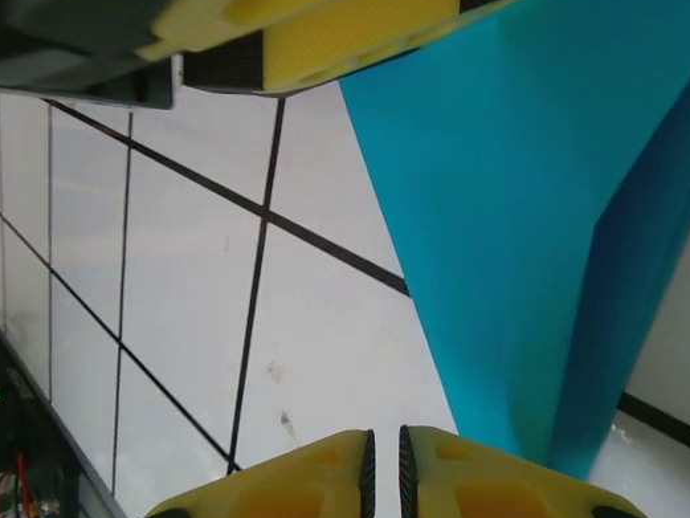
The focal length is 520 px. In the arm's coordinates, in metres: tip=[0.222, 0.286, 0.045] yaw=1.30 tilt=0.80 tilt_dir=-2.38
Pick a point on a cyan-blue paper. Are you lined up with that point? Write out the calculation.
Cyan-blue paper: pixel (502, 137)
Where the gripper would land if lowered vertically: (491, 401)
Offset right in the picture: about 0.005 m
Offset up in the picture: about 0.058 m
Picture right, in the arm's axes = (cos(yaw), sin(yaw)) = (cos(1.30), sin(1.30)) = (0.267, 0.964)
Picture up, in the arm's axes = (-sin(yaw), cos(yaw)) = (-0.964, 0.267)
Move = offset right * picture right + offset up * picture up = 0.005 * (0.267, 0.964) + 0.058 * (-0.964, 0.267) = (-0.055, 0.020) m
Target = tip + move = (0.222, 0.286) + (-0.055, 0.020) = (0.167, 0.306) m
Distance to move = sqrt((-0.055)^2 + 0.020^2) = 0.059 m
Lined up (within 0.02 m)? 0.059 >= 0.02, so no
